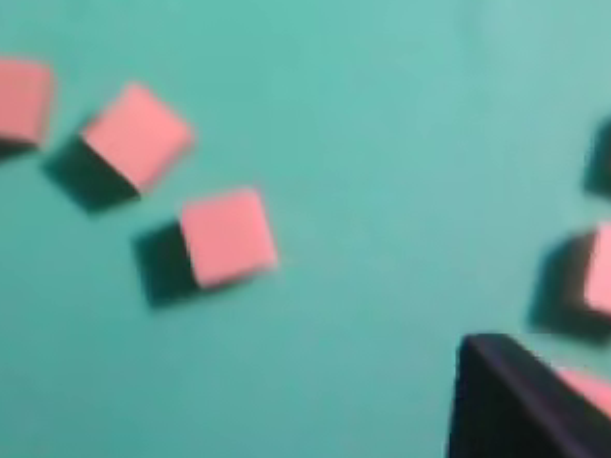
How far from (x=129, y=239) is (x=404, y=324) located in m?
0.110

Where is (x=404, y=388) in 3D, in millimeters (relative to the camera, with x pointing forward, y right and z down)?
(400, 36, 59)

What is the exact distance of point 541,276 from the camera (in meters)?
0.408

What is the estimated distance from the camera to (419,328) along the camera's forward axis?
40.2cm

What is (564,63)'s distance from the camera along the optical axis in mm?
421

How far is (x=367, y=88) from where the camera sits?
1.352 feet

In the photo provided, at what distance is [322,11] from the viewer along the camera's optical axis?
16.34 inches

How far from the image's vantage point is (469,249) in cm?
40.7

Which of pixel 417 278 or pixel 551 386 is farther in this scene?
pixel 417 278

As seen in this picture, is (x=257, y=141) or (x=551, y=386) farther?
(x=257, y=141)

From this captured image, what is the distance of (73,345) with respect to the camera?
1.271 ft

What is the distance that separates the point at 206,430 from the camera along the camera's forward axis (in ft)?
1.277

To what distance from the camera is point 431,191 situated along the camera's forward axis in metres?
0.409

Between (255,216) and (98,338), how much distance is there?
77 mm

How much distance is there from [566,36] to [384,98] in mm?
79

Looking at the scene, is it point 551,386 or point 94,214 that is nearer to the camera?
point 551,386

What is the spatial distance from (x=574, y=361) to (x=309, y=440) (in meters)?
0.104

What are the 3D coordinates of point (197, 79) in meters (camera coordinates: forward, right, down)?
(0.405, -0.043, -0.060)

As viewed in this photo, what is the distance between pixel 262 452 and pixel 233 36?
0.162 meters

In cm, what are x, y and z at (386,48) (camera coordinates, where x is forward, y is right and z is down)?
(41.6, 3.3, -7.3)

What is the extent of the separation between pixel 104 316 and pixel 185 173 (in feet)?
0.208
